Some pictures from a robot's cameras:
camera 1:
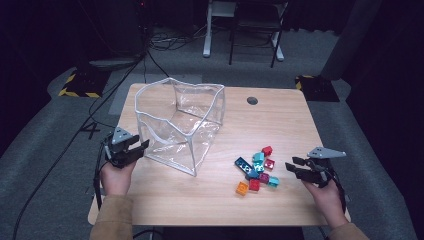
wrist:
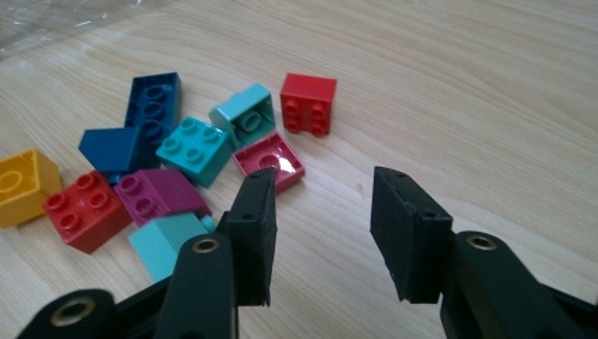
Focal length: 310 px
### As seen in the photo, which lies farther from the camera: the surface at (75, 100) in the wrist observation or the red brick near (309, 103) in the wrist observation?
surface at (75, 100) in the wrist observation

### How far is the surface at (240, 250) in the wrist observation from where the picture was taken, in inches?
3

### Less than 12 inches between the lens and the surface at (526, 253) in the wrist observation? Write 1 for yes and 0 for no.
1

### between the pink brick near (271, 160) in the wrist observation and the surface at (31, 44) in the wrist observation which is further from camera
surface at (31, 44) in the wrist observation

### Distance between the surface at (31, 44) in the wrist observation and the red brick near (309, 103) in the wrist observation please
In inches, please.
10

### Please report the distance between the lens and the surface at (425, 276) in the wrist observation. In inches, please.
3

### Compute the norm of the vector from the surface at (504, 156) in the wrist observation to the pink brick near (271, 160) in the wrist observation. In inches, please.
6

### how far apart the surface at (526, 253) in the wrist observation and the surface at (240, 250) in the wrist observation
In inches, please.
6

